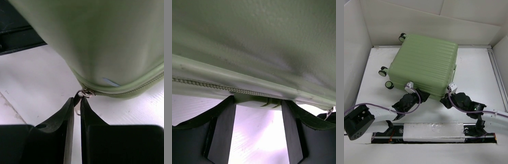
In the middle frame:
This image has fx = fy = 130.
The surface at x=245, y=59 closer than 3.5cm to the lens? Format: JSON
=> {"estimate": false}
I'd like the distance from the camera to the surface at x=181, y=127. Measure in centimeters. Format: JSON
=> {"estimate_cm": 6.4}
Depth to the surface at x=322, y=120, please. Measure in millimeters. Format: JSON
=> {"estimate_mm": 77}
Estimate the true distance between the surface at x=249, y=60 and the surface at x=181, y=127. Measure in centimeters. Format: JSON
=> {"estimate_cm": 4.9}
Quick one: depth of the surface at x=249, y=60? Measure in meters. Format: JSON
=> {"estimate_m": 0.080}
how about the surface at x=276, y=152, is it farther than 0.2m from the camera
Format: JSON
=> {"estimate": true}
